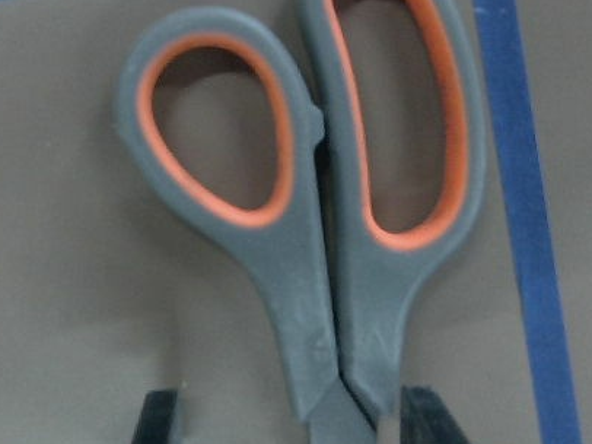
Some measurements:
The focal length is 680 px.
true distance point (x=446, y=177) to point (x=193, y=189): 58 mm
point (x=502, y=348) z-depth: 169 mm
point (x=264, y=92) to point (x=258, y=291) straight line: 44 mm
